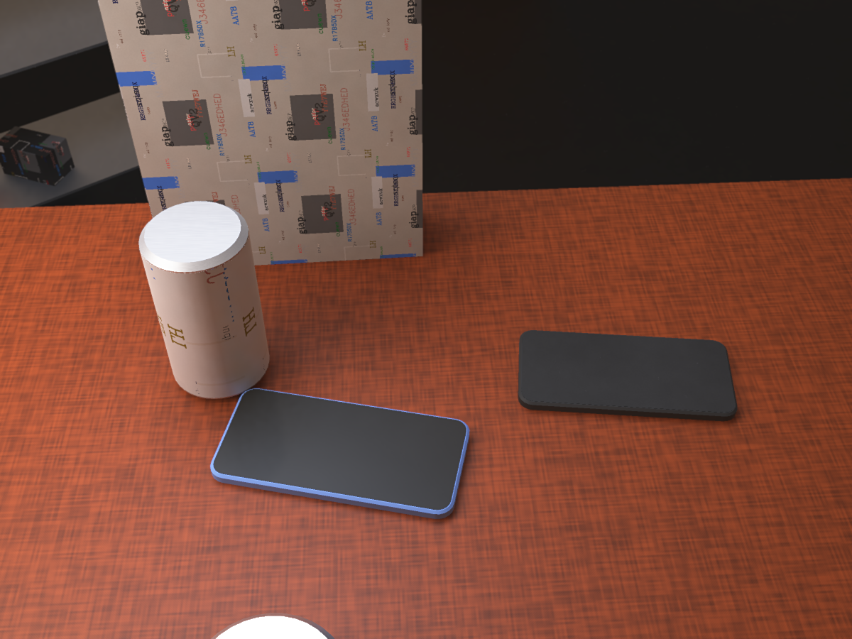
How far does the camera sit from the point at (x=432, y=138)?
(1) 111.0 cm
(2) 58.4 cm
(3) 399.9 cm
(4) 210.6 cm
(4)
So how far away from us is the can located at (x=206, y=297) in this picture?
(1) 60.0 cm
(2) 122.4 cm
(1)
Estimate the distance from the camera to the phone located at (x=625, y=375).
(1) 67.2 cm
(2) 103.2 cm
(1)
